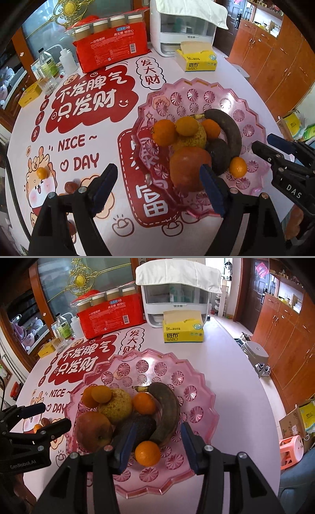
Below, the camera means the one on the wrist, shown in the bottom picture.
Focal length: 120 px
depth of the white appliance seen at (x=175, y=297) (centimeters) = 32.5
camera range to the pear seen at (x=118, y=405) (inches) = 7.7
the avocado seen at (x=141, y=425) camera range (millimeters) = 183
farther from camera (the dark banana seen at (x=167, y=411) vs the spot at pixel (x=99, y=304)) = spot at pixel (x=99, y=304)
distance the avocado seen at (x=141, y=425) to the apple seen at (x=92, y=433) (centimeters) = 7.7
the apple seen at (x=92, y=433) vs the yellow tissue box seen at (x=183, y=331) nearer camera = apple
